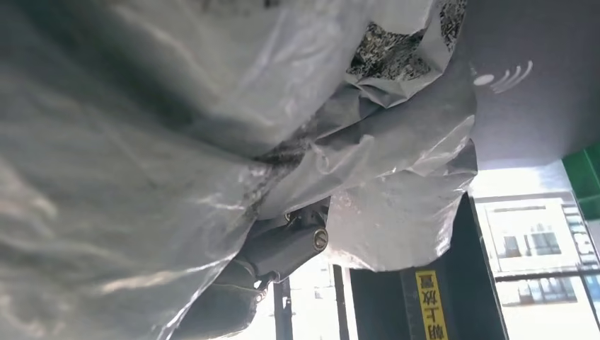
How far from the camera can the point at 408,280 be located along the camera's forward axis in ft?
1.051

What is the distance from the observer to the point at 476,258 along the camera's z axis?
0.331 meters

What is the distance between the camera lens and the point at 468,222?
34.4 cm

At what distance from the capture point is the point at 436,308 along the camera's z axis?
312mm

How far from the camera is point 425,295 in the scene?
316 mm

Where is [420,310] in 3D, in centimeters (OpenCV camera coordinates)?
(12.5, 14.0, 31.1)

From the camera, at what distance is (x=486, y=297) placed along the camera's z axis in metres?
0.318

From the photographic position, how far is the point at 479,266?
0.328m

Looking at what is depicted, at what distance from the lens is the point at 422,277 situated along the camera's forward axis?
32.2 cm

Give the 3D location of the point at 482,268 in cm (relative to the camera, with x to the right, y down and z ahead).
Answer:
(19.9, 10.3, 32.8)

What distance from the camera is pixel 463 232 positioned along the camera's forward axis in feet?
1.116
